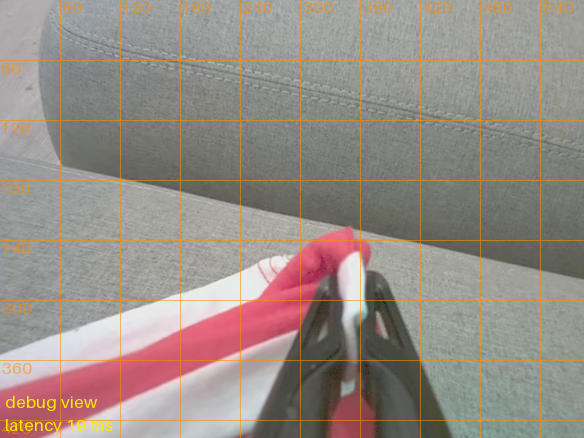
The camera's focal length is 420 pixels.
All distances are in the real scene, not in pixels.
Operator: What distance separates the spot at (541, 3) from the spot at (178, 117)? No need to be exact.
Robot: ~29 cm
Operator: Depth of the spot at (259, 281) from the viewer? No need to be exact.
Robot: ~15 cm
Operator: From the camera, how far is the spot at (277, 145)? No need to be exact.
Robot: ~31 cm
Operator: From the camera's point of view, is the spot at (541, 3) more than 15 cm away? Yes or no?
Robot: yes
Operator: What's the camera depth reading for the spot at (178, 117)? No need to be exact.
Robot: ~32 cm
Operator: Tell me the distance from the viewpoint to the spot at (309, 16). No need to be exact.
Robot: ~30 cm
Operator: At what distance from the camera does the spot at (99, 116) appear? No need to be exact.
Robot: ~34 cm
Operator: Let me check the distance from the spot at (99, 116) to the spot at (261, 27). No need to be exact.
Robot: ~14 cm
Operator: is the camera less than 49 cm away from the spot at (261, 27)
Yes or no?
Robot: yes
